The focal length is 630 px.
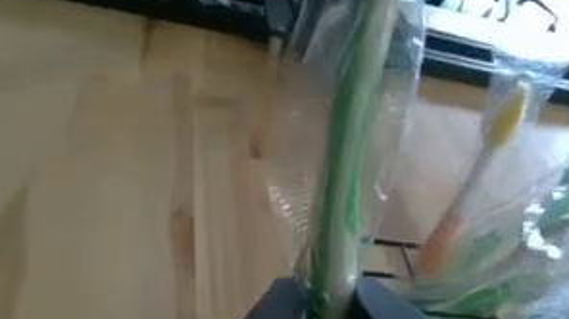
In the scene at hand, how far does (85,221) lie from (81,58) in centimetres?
17.6

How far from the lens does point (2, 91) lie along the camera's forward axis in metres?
0.438

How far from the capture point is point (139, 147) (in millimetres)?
436

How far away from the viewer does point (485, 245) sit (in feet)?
0.804

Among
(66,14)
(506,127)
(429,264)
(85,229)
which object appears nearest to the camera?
(506,127)

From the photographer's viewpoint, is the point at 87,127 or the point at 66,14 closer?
the point at 87,127

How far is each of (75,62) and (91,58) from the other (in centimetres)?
1.4

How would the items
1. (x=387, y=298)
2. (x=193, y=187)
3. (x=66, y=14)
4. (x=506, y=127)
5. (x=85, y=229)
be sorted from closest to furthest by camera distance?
1. (x=387, y=298)
2. (x=506, y=127)
3. (x=85, y=229)
4. (x=193, y=187)
5. (x=66, y=14)

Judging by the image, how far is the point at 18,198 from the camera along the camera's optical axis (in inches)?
14.50

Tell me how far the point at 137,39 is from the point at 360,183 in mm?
479

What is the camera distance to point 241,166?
0.454 m

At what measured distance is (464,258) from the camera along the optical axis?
0.824ft

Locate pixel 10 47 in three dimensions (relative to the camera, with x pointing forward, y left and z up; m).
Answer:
(0.478, 0.212, 0.086)

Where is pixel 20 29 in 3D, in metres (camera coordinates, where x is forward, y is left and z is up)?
(0.500, 0.213, 0.104)

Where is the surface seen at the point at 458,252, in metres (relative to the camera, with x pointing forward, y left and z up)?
(0.253, -0.071, -0.038)

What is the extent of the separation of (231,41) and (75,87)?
17.1 cm

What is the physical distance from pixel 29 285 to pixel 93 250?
42 millimetres

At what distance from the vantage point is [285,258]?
0.398 meters

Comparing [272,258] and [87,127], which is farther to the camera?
[87,127]

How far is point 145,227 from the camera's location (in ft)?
1.252

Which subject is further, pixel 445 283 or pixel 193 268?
pixel 193 268

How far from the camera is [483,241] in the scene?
0.807ft

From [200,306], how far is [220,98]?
0.209m
